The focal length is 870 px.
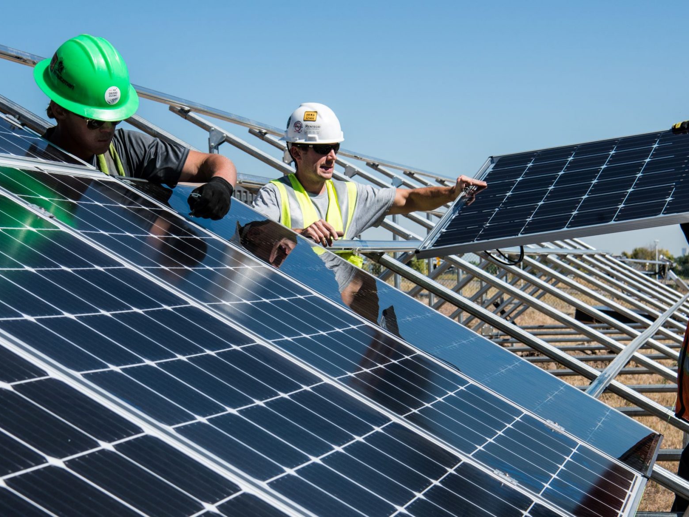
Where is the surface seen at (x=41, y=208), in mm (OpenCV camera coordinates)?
(-1251, -206, 3585)

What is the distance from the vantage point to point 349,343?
381cm

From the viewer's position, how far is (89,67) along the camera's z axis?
4748 millimetres

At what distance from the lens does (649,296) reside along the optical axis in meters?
15.3

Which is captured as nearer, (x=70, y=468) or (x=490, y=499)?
(x=70, y=468)

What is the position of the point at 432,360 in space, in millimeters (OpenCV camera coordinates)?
(416, 483, 4129)

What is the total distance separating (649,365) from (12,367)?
5367mm

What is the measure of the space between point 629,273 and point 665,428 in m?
6.19

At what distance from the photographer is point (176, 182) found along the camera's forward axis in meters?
5.49

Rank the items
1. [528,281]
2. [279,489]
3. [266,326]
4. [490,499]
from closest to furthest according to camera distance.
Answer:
1. [279,489]
2. [490,499]
3. [266,326]
4. [528,281]

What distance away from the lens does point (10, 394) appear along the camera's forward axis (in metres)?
1.99

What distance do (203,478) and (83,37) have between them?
11.4ft

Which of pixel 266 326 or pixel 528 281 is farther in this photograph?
pixel 528 281

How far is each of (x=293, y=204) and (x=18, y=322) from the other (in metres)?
3.47

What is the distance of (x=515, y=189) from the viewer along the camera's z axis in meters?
6.72

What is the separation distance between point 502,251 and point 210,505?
6.62 metres

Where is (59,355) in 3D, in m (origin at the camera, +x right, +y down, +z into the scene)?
(-0.76, 0.26, 2.33)

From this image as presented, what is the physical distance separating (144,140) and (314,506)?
3.73m

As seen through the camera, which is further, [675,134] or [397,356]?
[675,134]

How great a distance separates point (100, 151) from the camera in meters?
4.97

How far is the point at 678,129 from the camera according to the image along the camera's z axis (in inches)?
274

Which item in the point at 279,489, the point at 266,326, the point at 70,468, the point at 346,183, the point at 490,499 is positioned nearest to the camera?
the point at 70,468

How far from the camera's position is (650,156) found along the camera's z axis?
661 centimetres
